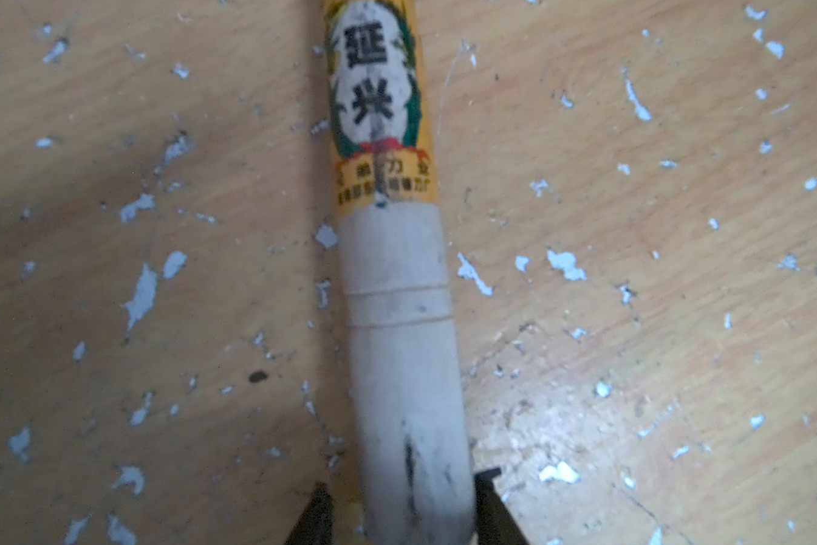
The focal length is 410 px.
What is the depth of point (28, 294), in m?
0.10
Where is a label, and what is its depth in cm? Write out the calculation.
Position in the image: (381, 132)
Endpoints: (326, 64), (421, 54)
Apparent size = √((421 - 326)² + (64 - 54)²) = 96 px
Actual size ≈ 2.0 cm
Distance from the camera = focal length · actual size / apparent size = 410 · 2.0 / 96 = 8.5 cm
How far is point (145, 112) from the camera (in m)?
0.10
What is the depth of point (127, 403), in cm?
9.6
